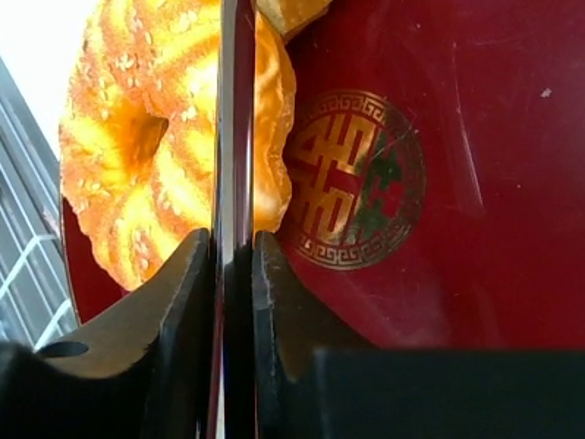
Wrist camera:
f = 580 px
Work out how far the spot at (x=318, y=244) is from the camera's viewpoint. Measure in cm. Tell me briefly. Answer: Somewhere near 23.0 cm.
Looking at this photo, what's the depth of the spot at (x=562, y=279)? Measure in cm. Tell me briefly. Answer: Estimated at 18.3 cm.
i need the depth for the spot at (x=91, y=398)
Measure in cm. Tell me briefly. Answer: Roughly 4.6 cm from the viewpoint.
Which has more distance from the camera: the spot at (x=208, y=294) or the spot at (x=559, y=294)? Tell me briefly. Answer: The spot at (x=559, y=294) sits farther back.
Camera distance of the spot at (x=192, y=338)? Measure in cm. Tell me briefly. Answer: About 10.7 cm from the camera.
